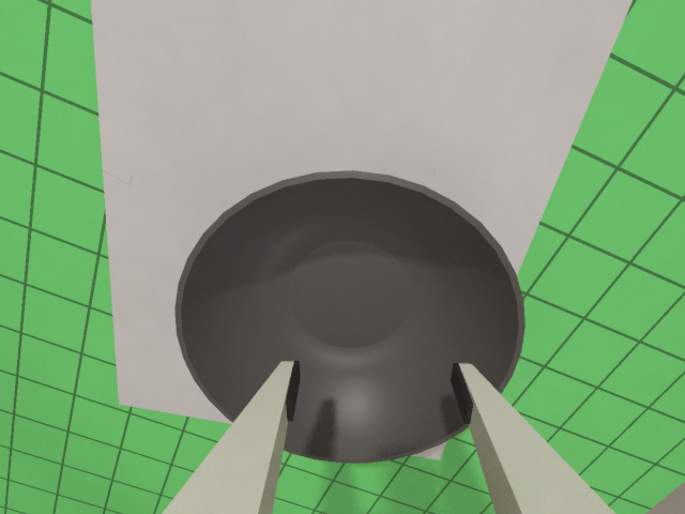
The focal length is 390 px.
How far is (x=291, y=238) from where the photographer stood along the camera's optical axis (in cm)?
21.7

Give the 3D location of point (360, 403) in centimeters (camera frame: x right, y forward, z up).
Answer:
(1.1, 24.6, -9.1)

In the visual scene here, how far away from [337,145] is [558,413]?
9.25 inches

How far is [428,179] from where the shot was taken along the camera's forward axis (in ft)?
0.684

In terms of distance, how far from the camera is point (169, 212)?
22.3 centimetres

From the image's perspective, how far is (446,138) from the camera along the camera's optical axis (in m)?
0.200

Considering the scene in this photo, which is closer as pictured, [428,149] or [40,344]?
[428,149]

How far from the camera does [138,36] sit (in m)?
0.187

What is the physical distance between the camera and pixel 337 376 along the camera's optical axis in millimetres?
252

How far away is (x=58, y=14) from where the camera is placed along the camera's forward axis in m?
0.186

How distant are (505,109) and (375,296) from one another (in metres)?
0.120

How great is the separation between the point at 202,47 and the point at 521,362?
25.8 centimetres

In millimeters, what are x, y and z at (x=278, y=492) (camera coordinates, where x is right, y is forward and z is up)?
(-52, 320, -191)

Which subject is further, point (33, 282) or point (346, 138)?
point (33, 282)

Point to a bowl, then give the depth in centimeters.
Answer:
(350, 311), 24.0 centimeters

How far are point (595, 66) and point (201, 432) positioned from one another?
333 mm

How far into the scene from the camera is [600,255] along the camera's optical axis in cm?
22.3
